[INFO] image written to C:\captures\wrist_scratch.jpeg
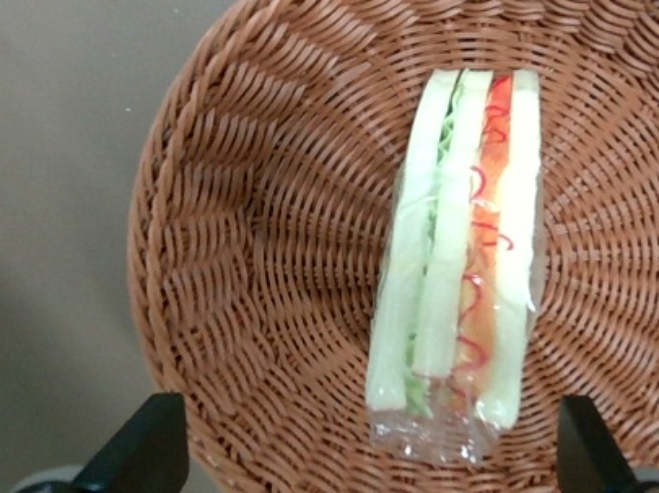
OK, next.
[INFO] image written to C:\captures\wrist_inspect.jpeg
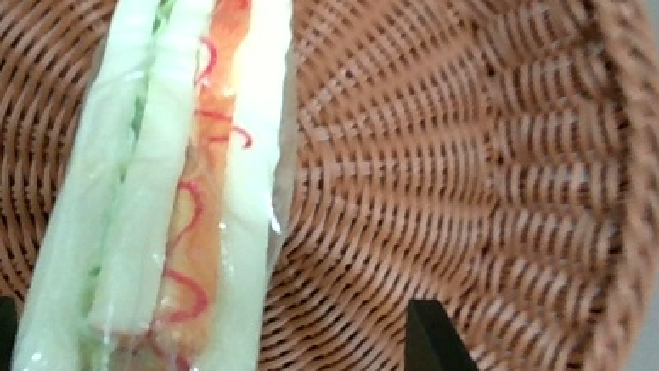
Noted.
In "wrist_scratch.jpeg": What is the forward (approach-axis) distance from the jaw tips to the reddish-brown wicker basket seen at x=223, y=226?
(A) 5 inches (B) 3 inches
(A)
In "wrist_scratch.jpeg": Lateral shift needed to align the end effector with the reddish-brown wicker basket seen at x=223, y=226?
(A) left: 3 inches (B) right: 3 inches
(A)
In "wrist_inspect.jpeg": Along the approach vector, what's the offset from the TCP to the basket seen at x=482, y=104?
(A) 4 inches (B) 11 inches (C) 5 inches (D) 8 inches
(A)
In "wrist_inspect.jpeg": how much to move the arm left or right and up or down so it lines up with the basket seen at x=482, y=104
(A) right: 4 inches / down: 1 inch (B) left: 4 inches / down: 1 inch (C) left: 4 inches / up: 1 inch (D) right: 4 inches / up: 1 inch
(D)
